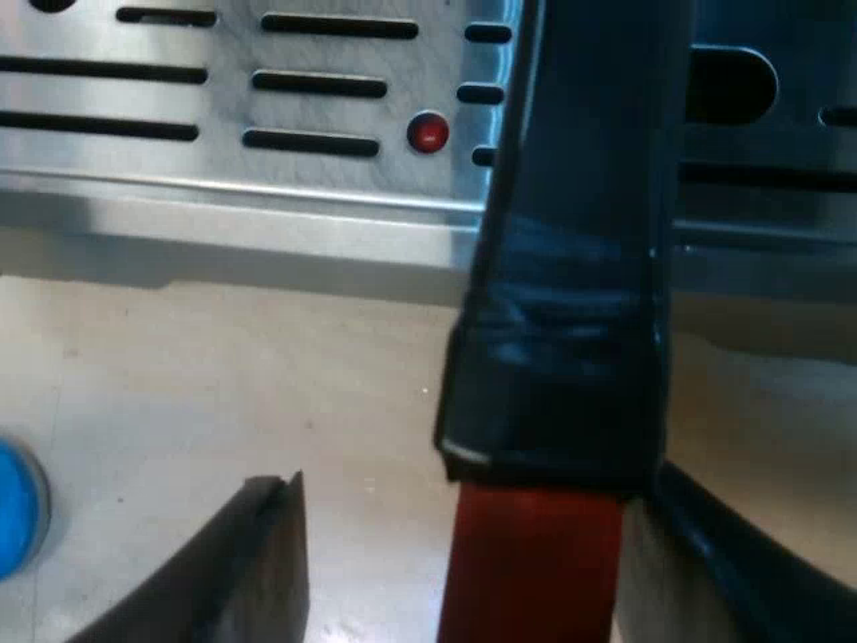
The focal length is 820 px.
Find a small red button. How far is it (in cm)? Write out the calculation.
Position in the image: (430, 127)
Edges: (407, 133), (449, 133)
Size in pixels = 449 - 407 = 42 px
True size ~ 1.1 cm
Distance = focal length * true size / size in pixels = 820 * 1.1 / 42 = 21.5 cm
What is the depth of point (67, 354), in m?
0.28
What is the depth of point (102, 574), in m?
0.27
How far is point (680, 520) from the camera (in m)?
0.09
